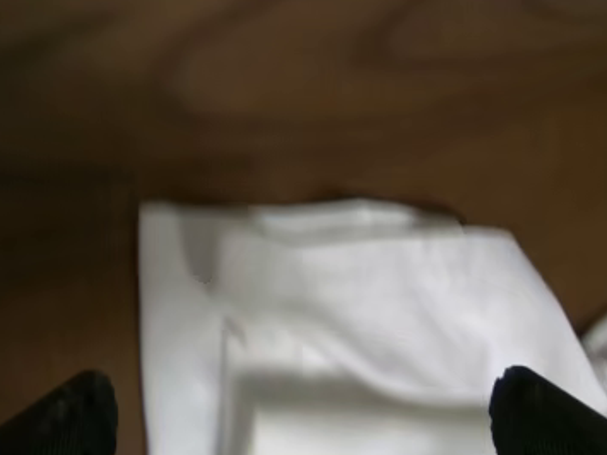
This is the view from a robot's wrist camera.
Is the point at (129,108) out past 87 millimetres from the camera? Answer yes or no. Yes
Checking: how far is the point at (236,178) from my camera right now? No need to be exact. About 223 millimetres
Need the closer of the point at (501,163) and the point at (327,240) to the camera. The point at (327,240)
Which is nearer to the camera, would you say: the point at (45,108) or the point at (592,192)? The point at (45,108)
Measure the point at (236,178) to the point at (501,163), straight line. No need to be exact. About 143 millimetres
